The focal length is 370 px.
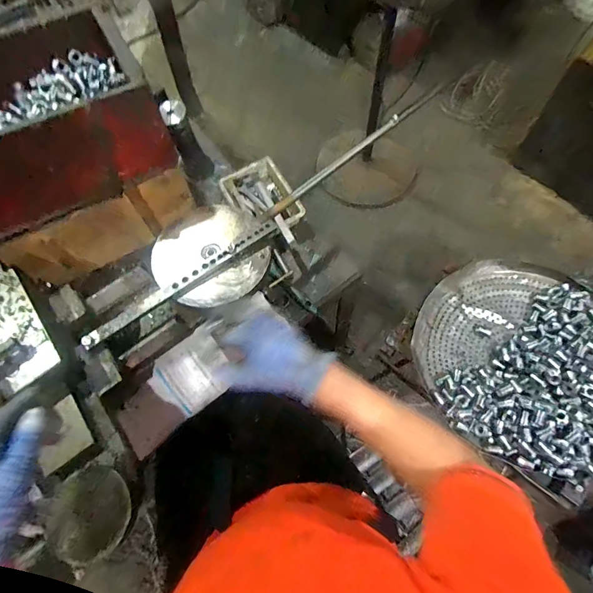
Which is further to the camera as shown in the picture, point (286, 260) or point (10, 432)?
point (286, 260)

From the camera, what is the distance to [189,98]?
890 millimetres

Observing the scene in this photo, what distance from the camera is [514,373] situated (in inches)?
26.37

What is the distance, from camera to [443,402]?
658 mm

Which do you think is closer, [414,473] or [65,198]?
[414,473]

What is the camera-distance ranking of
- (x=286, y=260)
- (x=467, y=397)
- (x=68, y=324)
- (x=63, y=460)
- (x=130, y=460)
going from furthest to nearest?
(x=286, y=260), (x=467, y=397), (x=68, y=324), (x=130, y=460), (x=63, y=460)

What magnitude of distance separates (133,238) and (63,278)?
151mm

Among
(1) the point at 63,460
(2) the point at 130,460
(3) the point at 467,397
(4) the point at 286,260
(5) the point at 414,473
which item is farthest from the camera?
(4) the point at 286,260

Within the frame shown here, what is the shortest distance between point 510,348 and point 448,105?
1708 millimetres

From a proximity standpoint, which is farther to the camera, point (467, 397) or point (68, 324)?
point (467, 397)

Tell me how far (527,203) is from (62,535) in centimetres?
193.1

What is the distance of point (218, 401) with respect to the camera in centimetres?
67.1

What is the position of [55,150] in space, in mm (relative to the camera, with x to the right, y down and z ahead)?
(-360, -219, 551)

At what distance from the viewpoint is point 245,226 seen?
62.7 centimetres

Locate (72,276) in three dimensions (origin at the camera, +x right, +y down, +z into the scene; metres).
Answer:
(-0.441, -0.040, 0.724)

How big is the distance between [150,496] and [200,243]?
1.384 ft

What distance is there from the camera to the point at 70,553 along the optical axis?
0.418 meters

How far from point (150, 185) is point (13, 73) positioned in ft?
1.092

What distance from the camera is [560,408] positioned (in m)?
0.593

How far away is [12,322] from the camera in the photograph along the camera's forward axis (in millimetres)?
509

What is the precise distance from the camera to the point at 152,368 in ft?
2.086

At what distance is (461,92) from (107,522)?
7.205 ft

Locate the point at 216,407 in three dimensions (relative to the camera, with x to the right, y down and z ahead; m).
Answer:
(-0.144, 0.202, 0.667)
